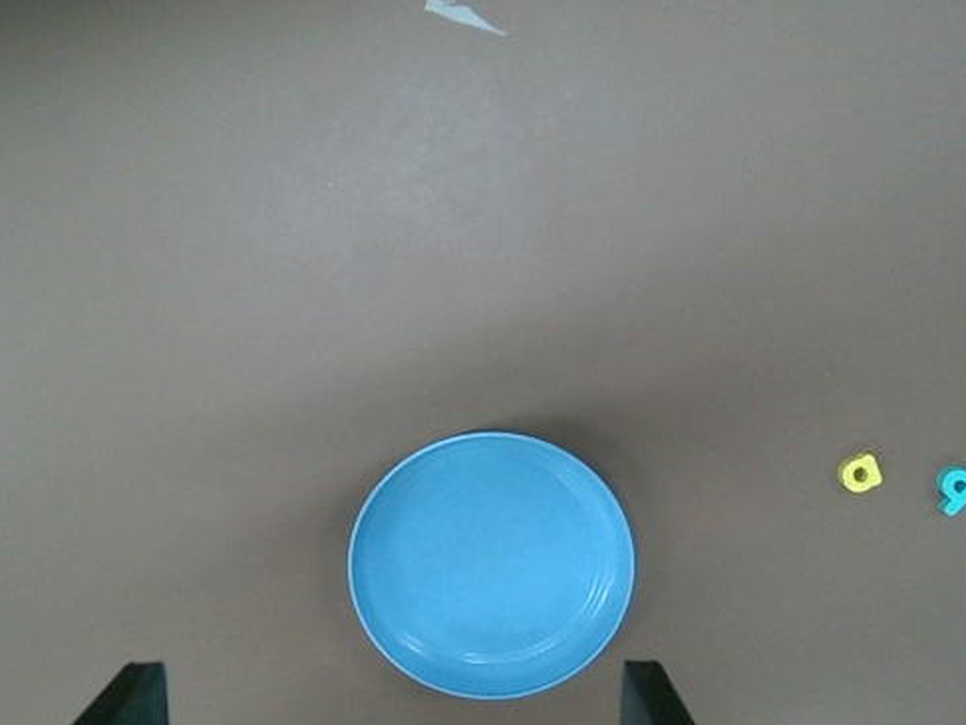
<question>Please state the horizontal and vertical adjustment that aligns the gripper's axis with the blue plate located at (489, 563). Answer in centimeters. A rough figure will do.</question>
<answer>right 4 centimeters, down 10 centimeters</answer>
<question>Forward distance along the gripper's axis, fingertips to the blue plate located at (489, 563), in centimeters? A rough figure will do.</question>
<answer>approximately 38 centimeters</answer>
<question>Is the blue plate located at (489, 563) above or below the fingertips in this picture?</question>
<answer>above</answer>
